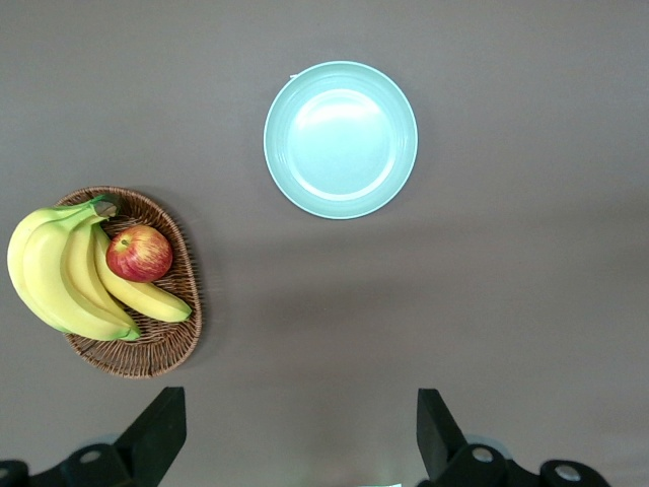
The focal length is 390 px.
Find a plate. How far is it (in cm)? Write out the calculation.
Pixel: (341, 126)
Endpoints: (340, 61), (340, 218)
Apparent size = 218 - 61 = 157 px
Actual size ≈ 19.7 cm
Distance = focal length × actual size / apparent size = 390 × 19.7 / 157 = 48.9 cm
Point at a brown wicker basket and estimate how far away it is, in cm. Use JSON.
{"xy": [165, 344], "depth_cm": 58.1}
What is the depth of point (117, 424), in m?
0.621
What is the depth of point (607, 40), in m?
0.501
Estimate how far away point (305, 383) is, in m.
0.606
